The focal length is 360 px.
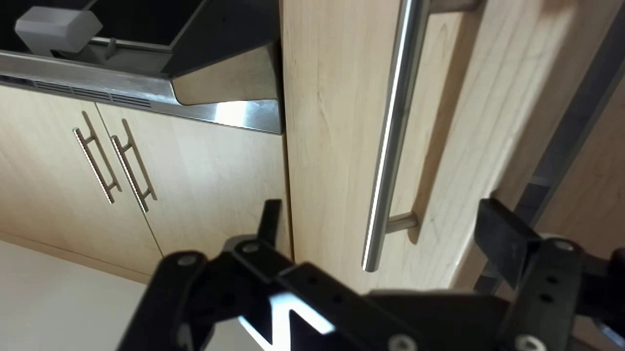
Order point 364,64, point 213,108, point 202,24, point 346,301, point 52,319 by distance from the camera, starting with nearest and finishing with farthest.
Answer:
point 346,301, point 364,64, point 213,108, point 202,24, point 52,319

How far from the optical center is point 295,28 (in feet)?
1.474

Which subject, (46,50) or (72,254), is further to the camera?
(72,254)

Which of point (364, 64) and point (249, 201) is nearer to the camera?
point (364, 64)

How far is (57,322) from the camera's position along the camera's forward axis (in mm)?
1022

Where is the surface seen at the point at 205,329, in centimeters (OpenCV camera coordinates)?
(-3.4, 4.7, 11.0)

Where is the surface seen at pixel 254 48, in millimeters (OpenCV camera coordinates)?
(-81, -171, 479)

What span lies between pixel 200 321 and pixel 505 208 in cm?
12.2

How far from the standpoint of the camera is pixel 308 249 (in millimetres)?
740

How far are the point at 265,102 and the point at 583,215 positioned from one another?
0.522m

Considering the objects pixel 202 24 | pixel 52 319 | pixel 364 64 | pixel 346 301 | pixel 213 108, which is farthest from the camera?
pixel 52 319

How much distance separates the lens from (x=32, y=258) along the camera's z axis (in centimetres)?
115.2

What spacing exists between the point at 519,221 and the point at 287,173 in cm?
52.0

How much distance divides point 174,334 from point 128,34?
0.768 meters

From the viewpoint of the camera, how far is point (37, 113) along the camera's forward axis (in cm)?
71.7

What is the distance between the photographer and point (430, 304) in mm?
92

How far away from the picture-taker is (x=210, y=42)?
2.263ft

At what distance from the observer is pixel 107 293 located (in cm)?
107.9

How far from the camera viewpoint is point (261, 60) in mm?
494

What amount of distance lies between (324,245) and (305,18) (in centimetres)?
42.6

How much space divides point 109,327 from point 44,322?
7.50 inches

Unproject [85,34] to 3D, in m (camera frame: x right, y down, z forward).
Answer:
(-0.404, -0.251, 0.630)

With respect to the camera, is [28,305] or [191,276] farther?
[28,305]
